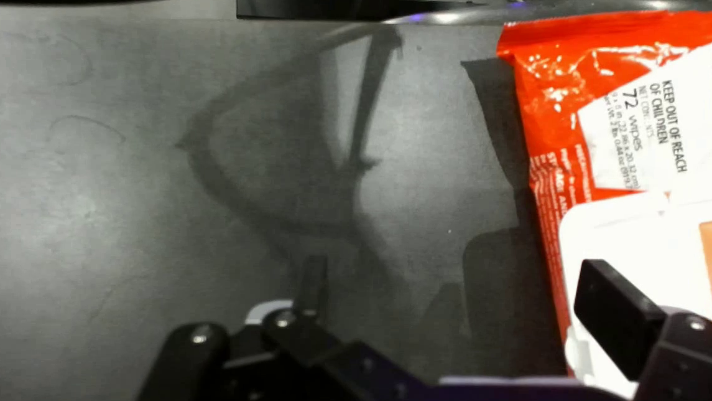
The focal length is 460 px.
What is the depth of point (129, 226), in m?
0.20
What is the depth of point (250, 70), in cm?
21.0
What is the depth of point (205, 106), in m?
0.21
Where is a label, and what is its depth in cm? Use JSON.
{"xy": [675, 128], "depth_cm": 19.8}
